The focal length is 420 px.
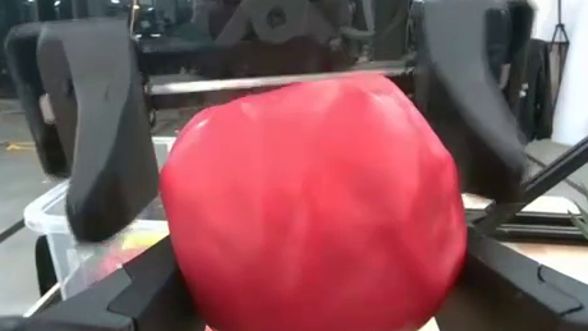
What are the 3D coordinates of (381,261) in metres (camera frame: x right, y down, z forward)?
(0.014, 0.016, 0.069)

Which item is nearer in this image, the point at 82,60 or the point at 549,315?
the point at 549,315

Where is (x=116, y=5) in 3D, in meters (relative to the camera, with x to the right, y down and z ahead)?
(-1.903, -1.715, 4.313)

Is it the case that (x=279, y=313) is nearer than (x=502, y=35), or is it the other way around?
(x=279, y=313)

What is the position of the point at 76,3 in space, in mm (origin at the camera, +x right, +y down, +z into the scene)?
(-2366, -1761, 4338)

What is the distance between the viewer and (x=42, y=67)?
0.13 meters

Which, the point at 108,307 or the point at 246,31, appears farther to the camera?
the point at 246,31

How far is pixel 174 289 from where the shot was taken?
0.229ft

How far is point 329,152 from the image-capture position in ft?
0.22

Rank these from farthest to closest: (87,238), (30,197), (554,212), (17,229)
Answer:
1. (30,197)
2. (17,229)
3. (554,212)
4. (87,238)

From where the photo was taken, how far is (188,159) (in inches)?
2.86

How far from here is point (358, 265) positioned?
68 mm

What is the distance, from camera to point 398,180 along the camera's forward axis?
69 mm

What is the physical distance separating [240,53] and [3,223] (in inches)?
112.02

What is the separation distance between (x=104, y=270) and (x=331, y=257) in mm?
324

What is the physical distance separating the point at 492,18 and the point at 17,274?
2.33m

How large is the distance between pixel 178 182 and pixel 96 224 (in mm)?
23

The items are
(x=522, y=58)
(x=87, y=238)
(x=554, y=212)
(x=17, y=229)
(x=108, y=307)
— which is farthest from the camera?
(x=17, y=229)

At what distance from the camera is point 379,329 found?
72 millimetres

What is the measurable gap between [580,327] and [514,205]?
0.61 meters

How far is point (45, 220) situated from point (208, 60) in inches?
9.68

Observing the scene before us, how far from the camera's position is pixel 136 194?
10.5 cm

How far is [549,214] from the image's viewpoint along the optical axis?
0.65 m
